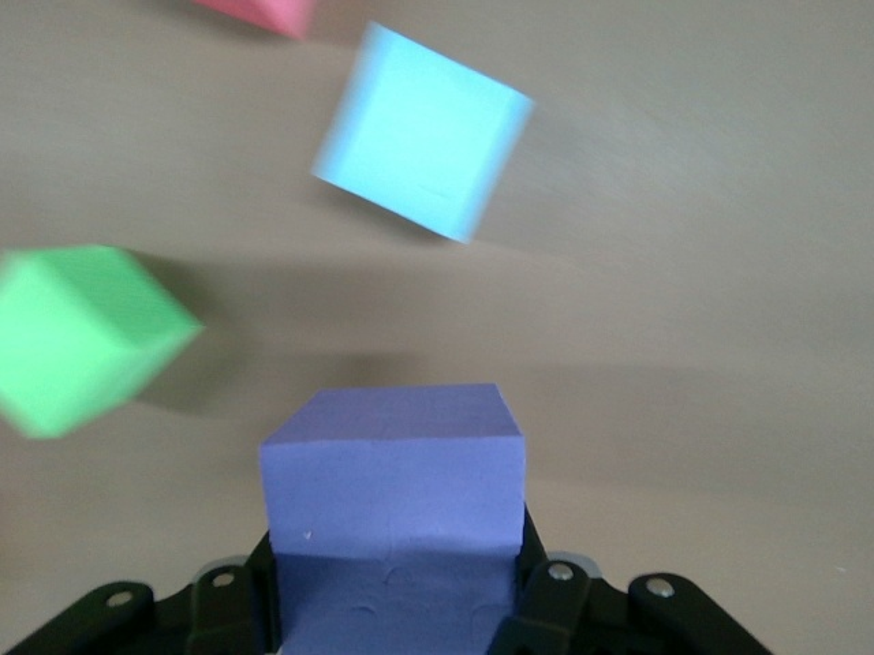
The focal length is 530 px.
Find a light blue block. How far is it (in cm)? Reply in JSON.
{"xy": [421, 130], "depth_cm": 20.5}
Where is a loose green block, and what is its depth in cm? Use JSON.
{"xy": [82, 335], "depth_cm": 22.7}
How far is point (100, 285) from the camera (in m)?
0.239
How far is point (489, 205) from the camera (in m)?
0.267
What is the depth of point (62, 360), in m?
0.229
